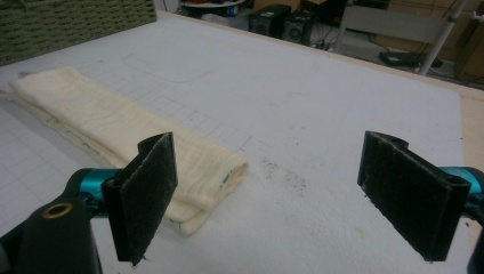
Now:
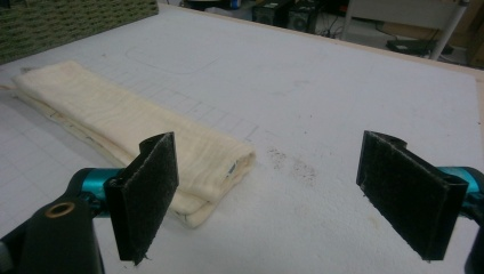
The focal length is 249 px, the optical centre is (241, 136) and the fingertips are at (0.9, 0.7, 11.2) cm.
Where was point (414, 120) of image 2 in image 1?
[402, 134]
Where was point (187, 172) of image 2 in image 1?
[182, 181]
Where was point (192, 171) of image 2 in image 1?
[187, 180]
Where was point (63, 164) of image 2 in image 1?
[58, 170]
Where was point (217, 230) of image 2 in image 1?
[210, 238]
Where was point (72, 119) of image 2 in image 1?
[69, 125]
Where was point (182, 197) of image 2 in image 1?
[177, 205]
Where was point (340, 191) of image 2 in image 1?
[329, 201]
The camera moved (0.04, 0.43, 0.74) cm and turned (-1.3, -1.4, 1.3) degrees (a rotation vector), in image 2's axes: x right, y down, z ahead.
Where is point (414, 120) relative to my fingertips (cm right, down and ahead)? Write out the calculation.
Match in image 1: (402, 134)
Lens distortion: small
Without the rotation = (402, 134) rotated by (1.3, 1.4, -1.3) degrees = (411, 124)
Shift in y = 124 − 120 = 4 px, too small to triangulate
Estimated depth ≈ 26.8 cm
Right of the camera ≈ 18.9 cm
Down from the camera ≈ -1.8 cm
Offset = (right, down, depth) − fingertips = (18.9, -1.8, 26.8) − (0.9, 0.7, 11.2) = (18.0, -2.5, 15.6) cm
Between the fingers? no
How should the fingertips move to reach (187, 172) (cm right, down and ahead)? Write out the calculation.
Match in image 1: (182, 181)
Lens distortion: small
Without the rotation = (182, 181) rotated by (1.3, 1.4, -1.3) degrees = (190, 176)
Shift in y = 176 − 172 = 4 px, too small to triangulate
Estimated depth ≈ 19.3 cm
Right of the camera = (x − centre x) × depth ÷ focal length = (187 − 241) × 19.3 ÷ 249 = -4.2 cm
Down from the camera = (y − centre y) × depth ÷ focal length = (172 − 136) × 19.3 ÷ 249 = 2.8 cm
Offset = (right, down, depth) − fingertips = (-4.2, 2.8, 19.3) − (0.9, 0.7, 11.2) = (-5.1, 2.1, 8.1) cm
Between the fingers? no
